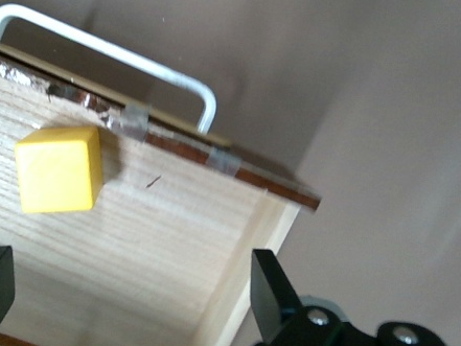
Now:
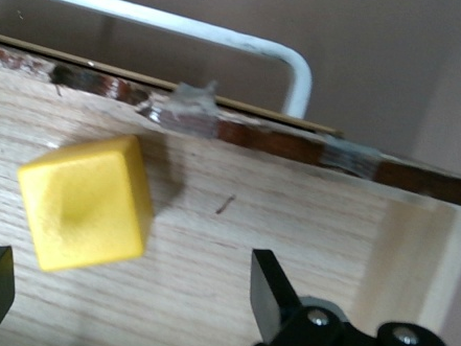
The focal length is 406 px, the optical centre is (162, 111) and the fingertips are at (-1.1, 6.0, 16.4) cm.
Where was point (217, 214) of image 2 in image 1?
[147, 188]
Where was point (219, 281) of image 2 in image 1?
[142, 233]
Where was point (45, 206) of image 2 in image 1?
[31, 171]
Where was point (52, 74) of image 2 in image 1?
[47, 90]
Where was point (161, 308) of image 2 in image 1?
[100, 247]
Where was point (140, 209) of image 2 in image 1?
[94, 179]
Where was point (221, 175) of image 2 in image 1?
[152, 161]
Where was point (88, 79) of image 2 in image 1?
[69, 93]
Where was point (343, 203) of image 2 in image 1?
[233, 189]
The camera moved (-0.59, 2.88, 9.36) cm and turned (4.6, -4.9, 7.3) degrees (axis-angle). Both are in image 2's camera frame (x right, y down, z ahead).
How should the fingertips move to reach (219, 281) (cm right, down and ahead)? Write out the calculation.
In image 1: (142, 233)
Lens distortion: small
Corrected for the turn = (142, 233) rotated by (-4.6, 4.9, -7.3) degrees = (195, 269)
Parallax in x = 195 - 219 = -24 px
Pixels from centre = 195 - 162 = 33 px
Depth = (focal length × move right - pixels from centre × move ahead) / parallax = (406 × (-0.59) - 33 × 9.36) / (-24) = (-239.54 - 308.88) / (-24) = -548.42 / (-24) = 22.9 cm
Right of the camera = (x - centre x) × depth / focal length = (219 - 162) × 22.9 / 406 = 3.2 cm
Down from the camera = (y - centre y) × depth / focal length = (281 - 111) × 22.9 / 406 = 9.6 cm
From the fingertips = (right, down, depth) - fingertips = (3.2, 9.6, 22.9) - (-1.1, 6.0, 16.4) = (4.3, 3.6, 6.5) cm
Between the fingers? no
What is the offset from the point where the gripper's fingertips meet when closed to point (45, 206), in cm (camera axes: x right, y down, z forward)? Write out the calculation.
In image 1: (31, 171)
Lens distortion: small
Corrected for the turn = (31, 171) rotated by (-4.6, 4.9, -7.3) degrees = (77, 217)
Parallax in x = 77 - 45 = 32 px
Pixels from centre = 77 - 162 = -85 px
Depth = (focal length × move right - pixels from centre × move ahead) / parallax = (406 × (-0.59) - (-85) × 9.36) / 32 = (-239.54 - (-795.6)) / 32 = 556.06 / 32 = 17.4 cm
Right of the camera = (x - centre x) × depth / focal length = (45 - 162) × 17.4 / 406 = -5.0 cm
Down from the camera = (y - centre y) × depth / focal length = (206 - 111) × 17.4 / 406 = 4.1 cm
From the fingertips = (right, down, depth) - fingertips = (-5.0, 4.1, 17.4) - (-1.1, 6.0, 16.4) = (-3.9, -1.9, 1.0) cm
Between the fingers? maybe
